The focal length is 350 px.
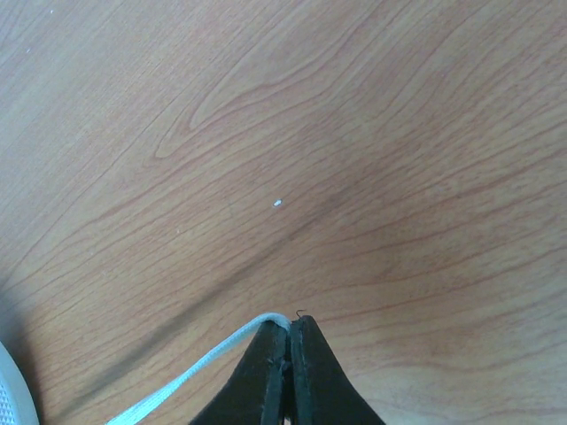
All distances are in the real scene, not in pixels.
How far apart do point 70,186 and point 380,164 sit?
0.637ft

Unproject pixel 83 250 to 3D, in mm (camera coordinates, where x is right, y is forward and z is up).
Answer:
(-121, 207, -23)

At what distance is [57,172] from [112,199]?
61mm

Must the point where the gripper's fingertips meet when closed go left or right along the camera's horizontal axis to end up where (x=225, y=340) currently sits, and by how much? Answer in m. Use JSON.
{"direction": "left", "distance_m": 0.027}

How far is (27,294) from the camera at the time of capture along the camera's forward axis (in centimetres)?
22.6

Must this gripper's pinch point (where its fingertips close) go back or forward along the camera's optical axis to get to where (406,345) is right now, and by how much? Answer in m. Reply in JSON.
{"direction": "forward", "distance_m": 0.029}

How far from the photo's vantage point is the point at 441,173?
12.6cm

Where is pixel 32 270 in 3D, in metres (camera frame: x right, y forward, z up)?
(-0.167, 0.227, -0.039)

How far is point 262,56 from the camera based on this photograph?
0.551 feet

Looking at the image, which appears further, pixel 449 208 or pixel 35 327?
pixel 35 327

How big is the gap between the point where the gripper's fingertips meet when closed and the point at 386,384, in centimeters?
5.6

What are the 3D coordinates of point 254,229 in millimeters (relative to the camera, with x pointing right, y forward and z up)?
(-13, 158, -8)

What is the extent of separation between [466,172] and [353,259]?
0.170ft

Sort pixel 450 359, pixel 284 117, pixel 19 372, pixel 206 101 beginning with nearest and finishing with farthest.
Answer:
pixel 450 359 → pixel 284 117 → pixel 206 101 → pixel 19 372

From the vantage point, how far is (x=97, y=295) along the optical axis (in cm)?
19.7

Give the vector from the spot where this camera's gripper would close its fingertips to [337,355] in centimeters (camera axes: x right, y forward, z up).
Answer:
(2.0, 3.9, -2.2)

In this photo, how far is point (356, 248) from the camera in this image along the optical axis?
13.7 centimetres

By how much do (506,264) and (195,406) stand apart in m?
0.144

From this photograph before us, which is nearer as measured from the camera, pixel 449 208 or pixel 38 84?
pixel 449 208

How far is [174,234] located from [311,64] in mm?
106

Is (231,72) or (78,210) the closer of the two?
(231,72)

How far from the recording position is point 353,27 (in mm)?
149

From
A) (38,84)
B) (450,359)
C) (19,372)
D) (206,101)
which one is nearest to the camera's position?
(450,359)

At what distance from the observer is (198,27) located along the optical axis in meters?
0.189

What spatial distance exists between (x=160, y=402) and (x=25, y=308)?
4.99 inches

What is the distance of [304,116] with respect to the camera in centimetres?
15.4

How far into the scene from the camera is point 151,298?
179 millimetres
